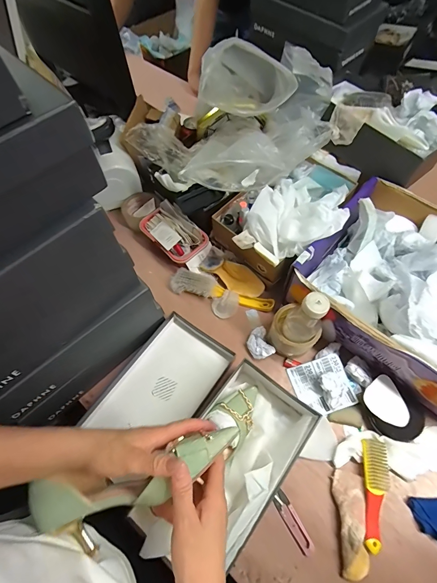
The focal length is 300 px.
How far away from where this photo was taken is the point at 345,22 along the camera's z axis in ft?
2.269

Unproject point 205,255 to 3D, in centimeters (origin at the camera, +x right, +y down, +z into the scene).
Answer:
(-3.1, -8.5, 71.6)

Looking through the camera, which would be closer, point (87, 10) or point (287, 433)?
point (287, 433)

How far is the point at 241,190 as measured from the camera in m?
0.660

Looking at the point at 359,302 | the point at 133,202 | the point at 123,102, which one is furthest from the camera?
the point at 123,102

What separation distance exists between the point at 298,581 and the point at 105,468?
37.4cm

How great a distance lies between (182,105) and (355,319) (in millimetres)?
1028

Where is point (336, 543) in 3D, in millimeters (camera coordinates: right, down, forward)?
(188, 401, 481)

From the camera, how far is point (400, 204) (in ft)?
2.076

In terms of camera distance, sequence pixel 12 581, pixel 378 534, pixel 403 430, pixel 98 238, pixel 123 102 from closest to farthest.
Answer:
pixel 12 581 → pixel 98 238 → pixel 378 534 → pixel 403 430 → pixel 123 102

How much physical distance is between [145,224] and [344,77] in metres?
0.627

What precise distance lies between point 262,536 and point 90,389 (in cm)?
39.6

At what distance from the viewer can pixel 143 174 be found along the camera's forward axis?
34.74 inches

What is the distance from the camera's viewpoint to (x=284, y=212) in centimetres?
59.0

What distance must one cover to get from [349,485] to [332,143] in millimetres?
696

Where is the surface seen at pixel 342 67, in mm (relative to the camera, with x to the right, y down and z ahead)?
(311, -560, 758)

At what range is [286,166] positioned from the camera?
0.657m

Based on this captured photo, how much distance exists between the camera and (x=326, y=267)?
25.26 inches

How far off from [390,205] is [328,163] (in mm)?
171

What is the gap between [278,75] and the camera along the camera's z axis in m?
0.651

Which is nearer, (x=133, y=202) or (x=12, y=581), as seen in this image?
(x=12, y=581)

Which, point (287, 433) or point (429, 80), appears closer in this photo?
point (287, 433)

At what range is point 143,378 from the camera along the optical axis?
60.5 cm
